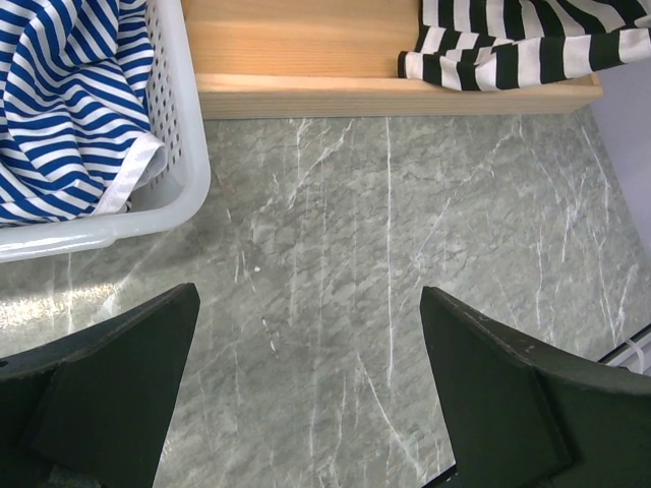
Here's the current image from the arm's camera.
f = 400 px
Is the spot at pixel column 470, row 347 farther from the camera than the spot at pixel column 318, row 139? (Y/N)
=> N.
Is the spot at pixel column 42, row 378 farther from the camera than the spot at pixel column 221, row 214? (Y/N)
=> N.
Is the spot at pixel column 419, row 209 farther from the camera than the spot at pixel column 301, row 80? (Y/N)
=> Y.
